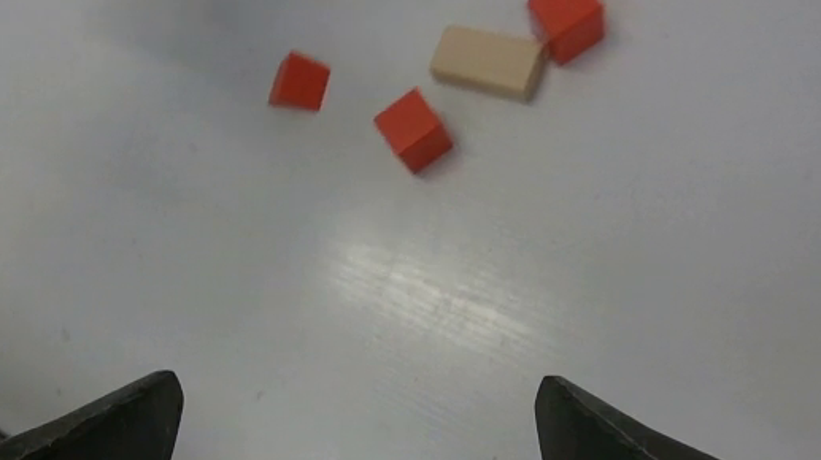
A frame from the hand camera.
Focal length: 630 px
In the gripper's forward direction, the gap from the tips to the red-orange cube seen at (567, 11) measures 23.9 centimetres.
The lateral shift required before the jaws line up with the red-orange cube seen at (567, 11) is 10.0 centimetres right.
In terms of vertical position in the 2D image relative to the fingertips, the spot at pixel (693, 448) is further down.
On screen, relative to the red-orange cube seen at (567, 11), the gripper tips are lower.
